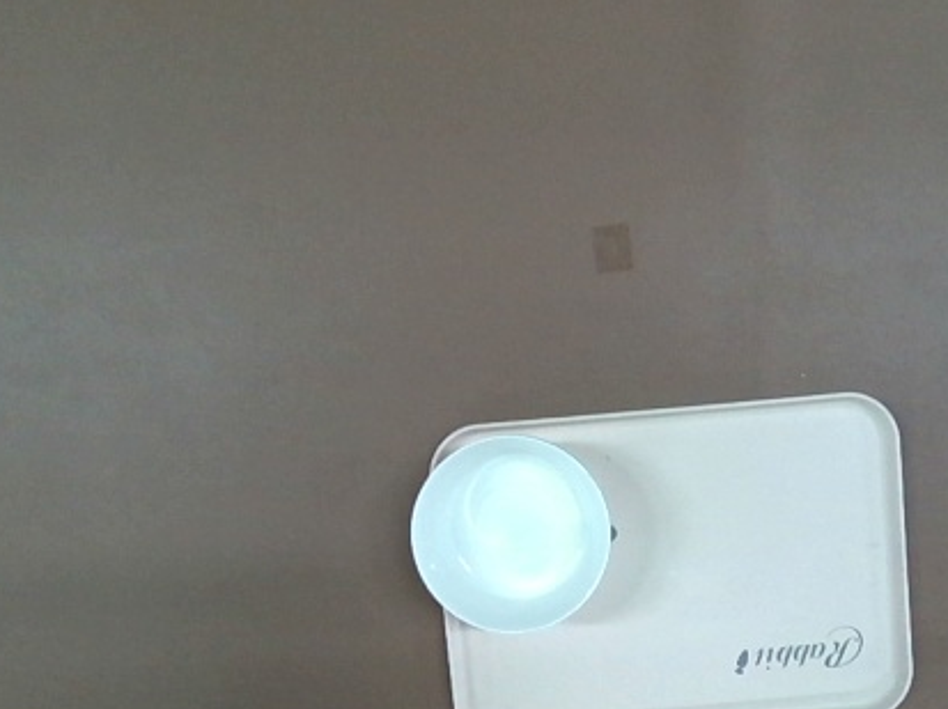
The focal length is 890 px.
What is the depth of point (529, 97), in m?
0.563
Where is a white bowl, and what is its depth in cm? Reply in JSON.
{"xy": [513, 531], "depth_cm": 56.5}
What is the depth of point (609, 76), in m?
0.563
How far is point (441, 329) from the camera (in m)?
0.574
